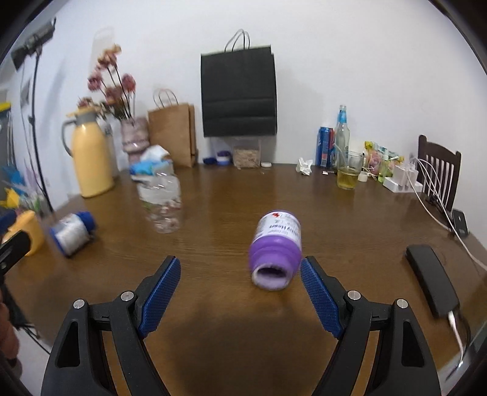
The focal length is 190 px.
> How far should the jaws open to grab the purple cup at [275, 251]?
It measures about 6.0 cm.
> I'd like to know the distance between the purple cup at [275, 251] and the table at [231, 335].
I'd say 10.0 cm.
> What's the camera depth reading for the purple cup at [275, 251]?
Roughly 19.0 cm from the viewpoint.
